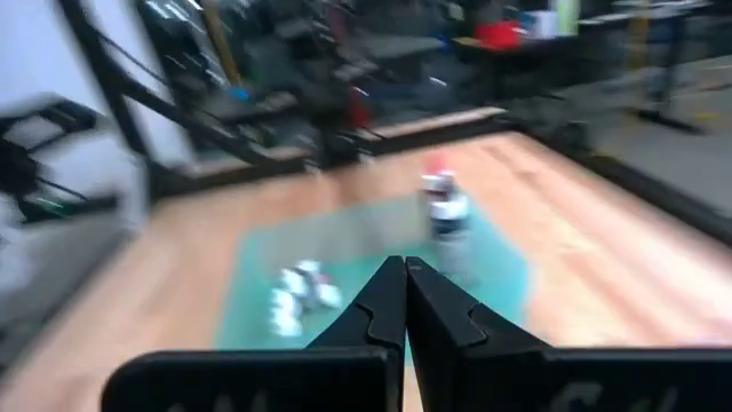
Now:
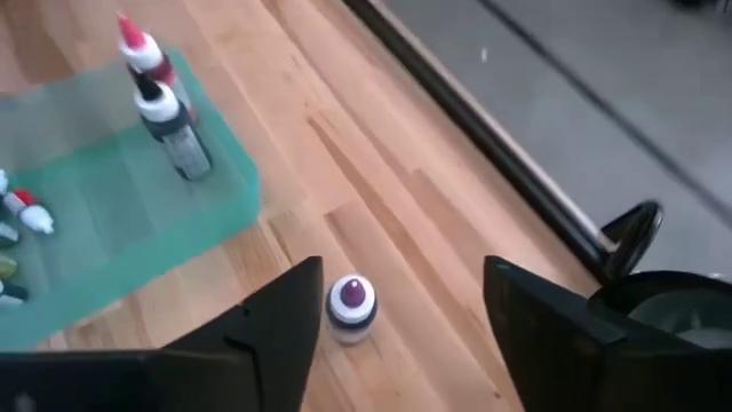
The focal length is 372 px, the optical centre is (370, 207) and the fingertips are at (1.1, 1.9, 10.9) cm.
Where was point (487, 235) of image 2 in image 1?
out of view
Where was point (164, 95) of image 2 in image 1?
[454, 200]
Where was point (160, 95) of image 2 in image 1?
[452, 200]
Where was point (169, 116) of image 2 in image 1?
[456, 215]
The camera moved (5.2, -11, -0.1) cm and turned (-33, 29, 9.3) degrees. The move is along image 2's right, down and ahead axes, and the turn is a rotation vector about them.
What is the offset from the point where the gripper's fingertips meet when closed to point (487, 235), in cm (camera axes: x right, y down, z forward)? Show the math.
Same point in image 1: out of view, so can't triangulate
Depth by eye ~ 35.5 cm
Right of the camera = (x - centre x) * depth / focal length = (487 - 370) * 35.5 / 372 = 11.2 cm
Down from the camera = (y - centre y) * depth / focal length = (235 - 207) * 35.5 / 372 = 2.7 cm
Offset = (right, down, depth) - fingertips = (11.2, 2.7, 35.5) - (1.1, 1.9, 10.9) = (10.1, 0.8, 24.6) cm
If I closed now, would that point be between the fingertips? no
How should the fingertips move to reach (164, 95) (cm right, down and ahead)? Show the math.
Same point in image 1: (454, 200)
Lens distortion: small
Without the rotation = (454, 200) rotated by (33, -29, -9.3) degrees = (229, -52)
Shift in y = -52 - 95 = -147 px
Pixels from centre = -52 - 207 = -259 px
Depth = (focal length * move down - pixels from centre * move ahead) / shift = (372 * (-11) - (-259) * (-0.1)) / (-147) = (-4092 - 25.9) / (-147) = -4117.9 / (-147) = 28.0 cm
Right of the camera ~ -15.7 cm
Down from the camera ~ -8.5 cm
Offset = (right, down, depth) - fingertips = (-15.7, -8.5, 28.0) - (1.1, 1.9, 10.9) = (-16.8, -10.4, 17.1) cm
If I closed now, would that point be between the fingertips? no
